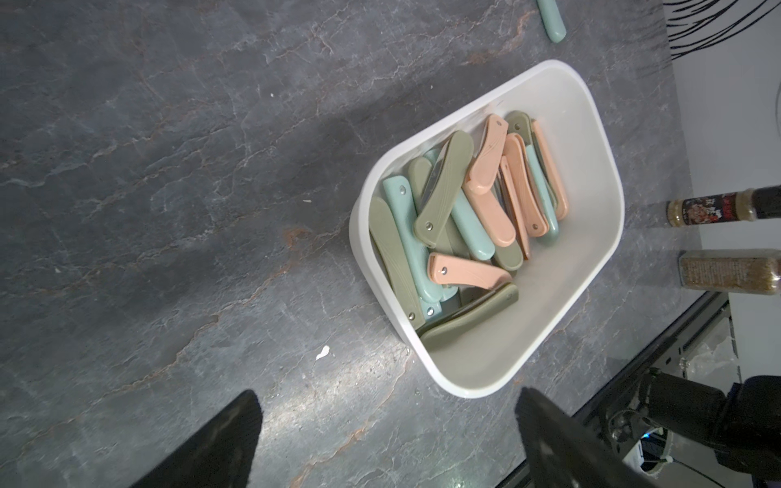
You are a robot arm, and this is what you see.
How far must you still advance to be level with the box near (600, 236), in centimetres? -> Close to 17cm.
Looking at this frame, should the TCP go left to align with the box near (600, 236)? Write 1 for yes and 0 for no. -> 0
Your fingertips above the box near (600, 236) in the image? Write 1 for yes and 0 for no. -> 0.
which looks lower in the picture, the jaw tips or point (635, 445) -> In the picture, point (635, 445) appears lower than the jaw tips.
